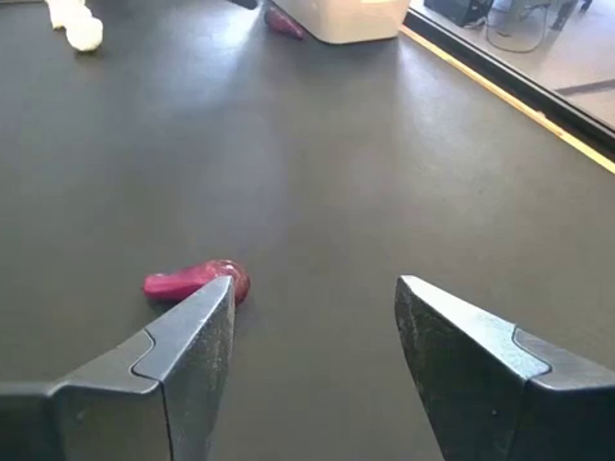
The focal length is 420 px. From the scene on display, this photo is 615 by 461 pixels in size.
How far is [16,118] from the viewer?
0.337 meters

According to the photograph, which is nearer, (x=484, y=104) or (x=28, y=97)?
(x=28, y=97)

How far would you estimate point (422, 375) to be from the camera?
9.8 centimetres

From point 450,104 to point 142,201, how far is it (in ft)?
1.091

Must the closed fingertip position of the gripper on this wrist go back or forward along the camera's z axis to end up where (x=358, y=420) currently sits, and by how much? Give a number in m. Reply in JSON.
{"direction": "forward", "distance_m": 0.096}

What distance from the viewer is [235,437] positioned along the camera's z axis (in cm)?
19.2

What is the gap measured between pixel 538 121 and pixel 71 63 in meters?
0.490

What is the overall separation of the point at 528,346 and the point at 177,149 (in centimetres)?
31.3

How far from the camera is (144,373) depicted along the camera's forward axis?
2.33 inches

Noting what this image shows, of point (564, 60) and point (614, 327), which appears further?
point (564, 60)

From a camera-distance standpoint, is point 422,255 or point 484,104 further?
point 484,104

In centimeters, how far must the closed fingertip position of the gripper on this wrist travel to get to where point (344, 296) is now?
15.0

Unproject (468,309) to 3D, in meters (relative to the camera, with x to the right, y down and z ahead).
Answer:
(0.033, 0.016, 0.088)

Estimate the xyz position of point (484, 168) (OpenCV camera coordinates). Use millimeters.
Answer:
(156, -55, 374)

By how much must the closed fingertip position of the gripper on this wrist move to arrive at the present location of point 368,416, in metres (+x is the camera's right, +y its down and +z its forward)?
(0.025, 0.074, 0.099)

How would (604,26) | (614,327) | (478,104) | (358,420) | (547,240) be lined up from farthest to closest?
(604,26)
(478,104)
(547,240)
(614,327)
(358,420)

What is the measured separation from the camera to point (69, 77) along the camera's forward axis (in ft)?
1.291

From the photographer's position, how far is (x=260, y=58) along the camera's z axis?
471 mm

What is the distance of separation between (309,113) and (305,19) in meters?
0.199

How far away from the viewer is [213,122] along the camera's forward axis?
14.59 inches

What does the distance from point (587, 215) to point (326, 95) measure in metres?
0.258

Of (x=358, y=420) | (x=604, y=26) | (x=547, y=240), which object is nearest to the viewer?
(x=358, y=420)

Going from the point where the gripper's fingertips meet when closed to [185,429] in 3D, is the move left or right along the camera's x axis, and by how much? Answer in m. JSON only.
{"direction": "left", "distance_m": 0.025}

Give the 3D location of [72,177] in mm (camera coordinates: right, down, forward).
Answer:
(-174, -39, 298)

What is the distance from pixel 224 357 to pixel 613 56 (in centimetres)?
377.9

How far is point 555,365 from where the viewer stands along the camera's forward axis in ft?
0.214

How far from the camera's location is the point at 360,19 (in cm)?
51.1
